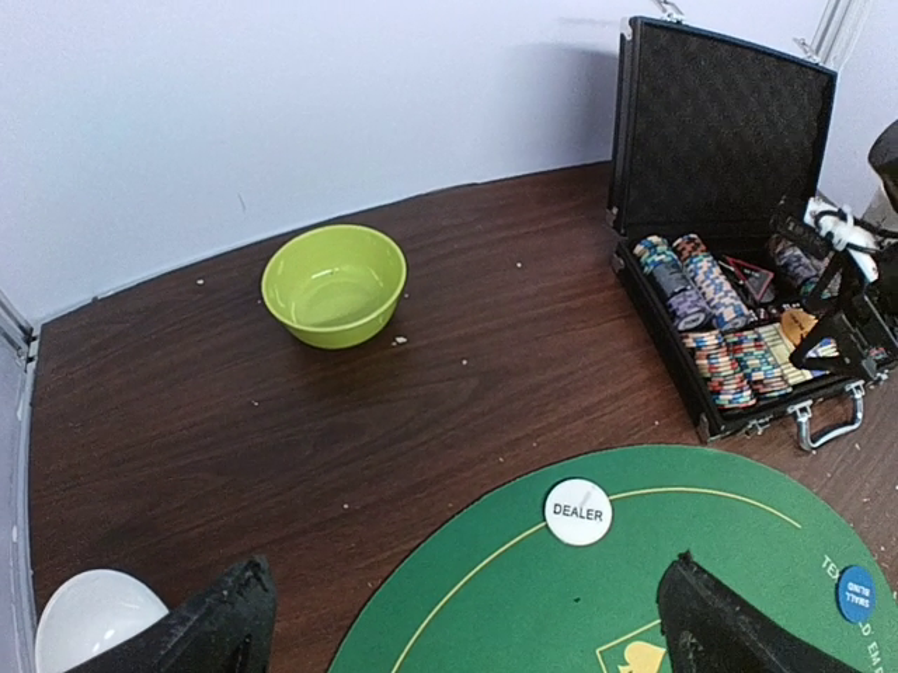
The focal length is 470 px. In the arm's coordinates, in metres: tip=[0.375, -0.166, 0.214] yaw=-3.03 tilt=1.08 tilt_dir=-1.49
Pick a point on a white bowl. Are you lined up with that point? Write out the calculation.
White bowl: pixel (101, 609)
Where the gripper would land if it went straight down: (451, 633)
Error right in the picture ≈ -0.223 m
Error up in the picture ≈ -0.022 m (measured in the arm's xy plane; from this camera angle, the point appears above the landing spot)
Picture right, in the arm's axes = (cos(yaw), sin(yaw)) = (cos(-3.03), sin(-3.03)) = (-0.994, -0.111)
Picture up, in the arm's axes = (-sin(yaw), cos(yaw)) = (0.111, -0.994)
Move = error right × picture right + error up × picture up = -0.223 × (-0.994, -0.111) + (-0.022) × (0.111, -0.994) = (0.219, 0.047) m
Target = tip + move = (0.375, -0.166) + (0.219, 0.047) = (0.594, -0.119) m
Distance to move = √(0.219² + 0.047²) = 0.224 m
Lined up (within 0.02 m)? 0.224 ≥ 0.02, so no
